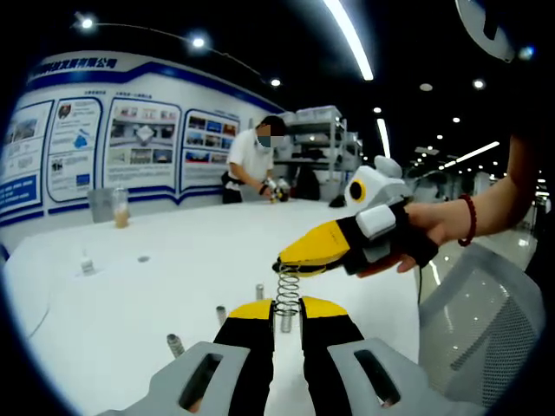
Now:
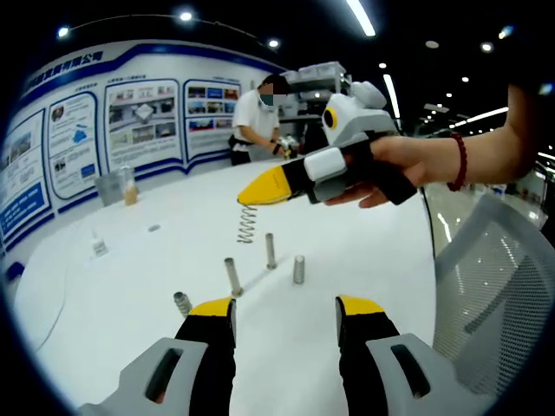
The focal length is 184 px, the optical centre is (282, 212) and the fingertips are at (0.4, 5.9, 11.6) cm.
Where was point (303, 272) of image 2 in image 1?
[290, 324]
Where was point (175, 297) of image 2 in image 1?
[168, 338]
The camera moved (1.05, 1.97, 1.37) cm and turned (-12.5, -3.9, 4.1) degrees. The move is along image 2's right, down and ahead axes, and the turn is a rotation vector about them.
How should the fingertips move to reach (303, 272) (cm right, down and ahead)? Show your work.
In image 1: (290, 324)
Lens distortion: too large to triangulate
Estimated depth ≈ 25.5 cm
Right of the camera ≈ 3.0 cm
Down from the camera ≈ 8.7 cm
From the fingertips = (right, down, depth) - fingertips = (3.0, 8.7, 25.5) - (0.4, 5.9, 11.6) = (2.6, 2.8, 13.9) cm
If I closed now, would that point be between the fingertips? no
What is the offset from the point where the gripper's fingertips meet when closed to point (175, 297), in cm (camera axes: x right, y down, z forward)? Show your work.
In image 1: (168, 338)
Lens distortion: too large to triangulate
Estimated depth ≈ 14.6 cm
Right of the camera ≈ -10.6 cm
Down from the camera ≈ 8.4 cm
From the fingertips = (right, down, depth) - fingertips = (-10.6, 8.4, 14.6) - (0.4, 5.9, 11.6) = (-11.0, 2.5, 3.0) cm
If I closed now, would that point be between the fingertips? no
